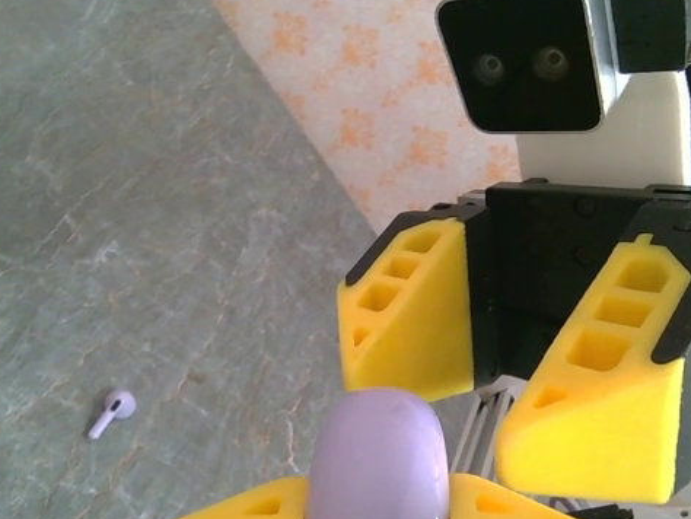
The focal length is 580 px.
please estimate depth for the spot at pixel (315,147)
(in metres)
0.689 metres
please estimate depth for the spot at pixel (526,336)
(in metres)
0.189 metres
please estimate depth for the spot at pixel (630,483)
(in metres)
0.111 metres
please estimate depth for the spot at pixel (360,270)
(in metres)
0.168 metres
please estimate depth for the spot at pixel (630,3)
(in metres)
0.135 metres
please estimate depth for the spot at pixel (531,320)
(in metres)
0.188 metres
